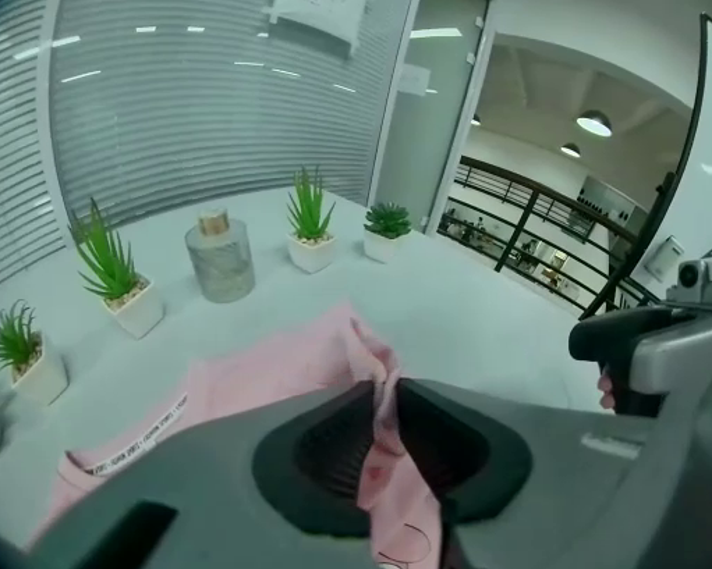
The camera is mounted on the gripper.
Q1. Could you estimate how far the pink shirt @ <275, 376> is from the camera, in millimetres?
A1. roughly 164 millimetres

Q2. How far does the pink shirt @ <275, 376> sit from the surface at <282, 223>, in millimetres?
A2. roughly 314 millimetres

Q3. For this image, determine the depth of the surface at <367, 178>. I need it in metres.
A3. roughly 0.939 metres

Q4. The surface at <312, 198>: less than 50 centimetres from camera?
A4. yes

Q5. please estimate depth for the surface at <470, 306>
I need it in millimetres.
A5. roughly 268 millimetres

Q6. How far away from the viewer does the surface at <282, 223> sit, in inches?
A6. roughly 15.6 inches

